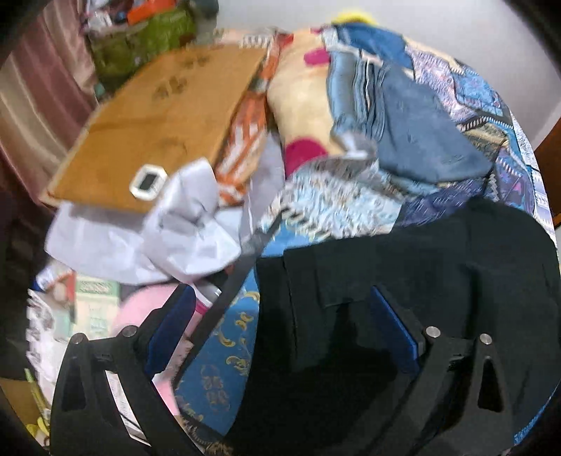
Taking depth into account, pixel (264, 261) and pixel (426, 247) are 13.3 centimetres apart.
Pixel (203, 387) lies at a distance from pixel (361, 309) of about 14.1 centimetres.
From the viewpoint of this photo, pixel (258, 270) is 17.0 centimetres away.
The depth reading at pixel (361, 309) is 13.5 centimetres.
